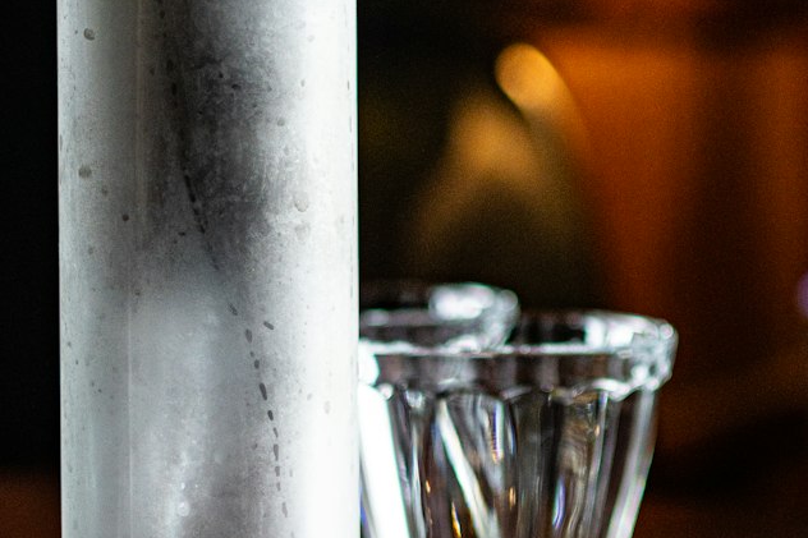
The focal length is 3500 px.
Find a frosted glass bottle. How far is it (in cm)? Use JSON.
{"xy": [211, 196], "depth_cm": 71.9}
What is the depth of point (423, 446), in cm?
84.0
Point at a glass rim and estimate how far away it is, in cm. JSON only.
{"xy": [579, 344], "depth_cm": 88.6}
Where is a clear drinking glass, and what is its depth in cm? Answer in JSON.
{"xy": [506, 501], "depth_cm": 83.7}
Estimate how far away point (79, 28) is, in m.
0.722
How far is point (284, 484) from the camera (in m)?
0.725
